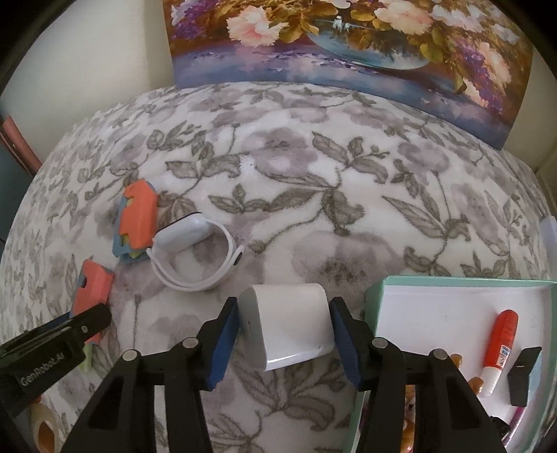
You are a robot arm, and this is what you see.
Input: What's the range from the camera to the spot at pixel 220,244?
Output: 14.7 centimetres
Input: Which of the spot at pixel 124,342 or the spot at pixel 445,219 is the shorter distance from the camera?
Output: the spot at pixel 124,342
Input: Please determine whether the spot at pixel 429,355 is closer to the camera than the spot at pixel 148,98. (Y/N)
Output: Y
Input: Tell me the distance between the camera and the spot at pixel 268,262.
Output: 14.0 centimetres
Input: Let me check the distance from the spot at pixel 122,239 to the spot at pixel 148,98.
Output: 33.9 centimetres
